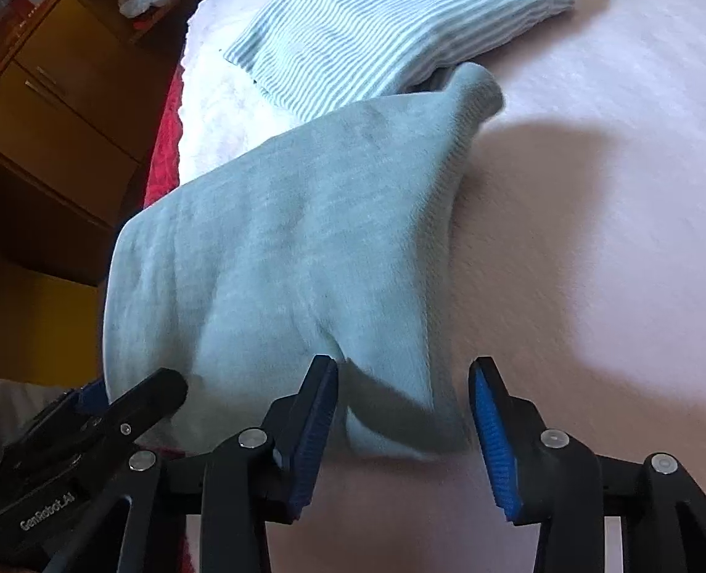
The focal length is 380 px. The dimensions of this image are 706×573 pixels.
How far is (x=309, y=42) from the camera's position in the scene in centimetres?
21.0

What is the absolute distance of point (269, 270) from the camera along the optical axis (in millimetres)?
139

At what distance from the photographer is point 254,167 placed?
0.155 m

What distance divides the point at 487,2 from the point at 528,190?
0.117 meters

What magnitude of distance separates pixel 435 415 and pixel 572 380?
0.053m

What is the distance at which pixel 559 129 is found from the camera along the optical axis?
0.483 feet

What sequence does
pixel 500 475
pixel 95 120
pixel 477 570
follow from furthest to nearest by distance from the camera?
pixel 95 120 > pixel 477 570 > pixel 500 475

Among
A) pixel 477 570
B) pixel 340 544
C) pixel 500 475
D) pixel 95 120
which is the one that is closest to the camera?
pixel 500 475

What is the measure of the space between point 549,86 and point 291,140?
13.3 cm

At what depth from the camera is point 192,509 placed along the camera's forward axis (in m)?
0.068

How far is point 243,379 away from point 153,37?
3.852 feet

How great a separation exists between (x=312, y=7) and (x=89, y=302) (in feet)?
4.269

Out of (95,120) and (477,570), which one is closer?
(477,570)

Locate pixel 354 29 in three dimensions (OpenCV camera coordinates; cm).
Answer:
(-0.3, -14.9, 18.6)

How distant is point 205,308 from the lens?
0.499 feet

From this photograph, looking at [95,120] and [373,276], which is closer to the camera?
[373,276]

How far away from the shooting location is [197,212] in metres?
0.165

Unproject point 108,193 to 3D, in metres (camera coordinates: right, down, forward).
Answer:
(-0.779, -0.278, 0.992)

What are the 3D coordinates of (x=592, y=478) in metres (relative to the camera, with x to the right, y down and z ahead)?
(0.045, 0.038, 0.057)

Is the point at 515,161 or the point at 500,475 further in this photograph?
the point at 515,161

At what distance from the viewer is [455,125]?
0.382 ft

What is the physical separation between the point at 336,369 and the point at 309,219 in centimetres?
5.4

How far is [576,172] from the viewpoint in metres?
0.137
